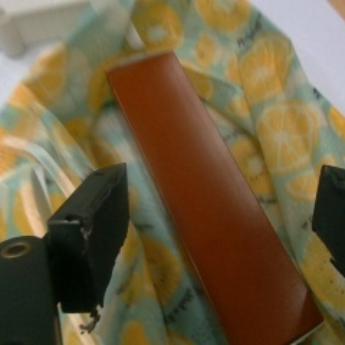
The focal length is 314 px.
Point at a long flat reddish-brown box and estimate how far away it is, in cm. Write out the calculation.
Pixel: (210, 200)
Edge pixels: (172, 220), (246, 184)
Size in the image = sqrt((246 - 172)**2 + (220 - 184)**2) = 82 px
Physical size ~ 4.7 cm
Distance from the camera = focal length * physical size / size in the image = 314 * 4.7 / 82 = 18.0 cm
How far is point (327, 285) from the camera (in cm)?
15.5
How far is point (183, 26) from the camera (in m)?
0.250
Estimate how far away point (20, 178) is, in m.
0.208
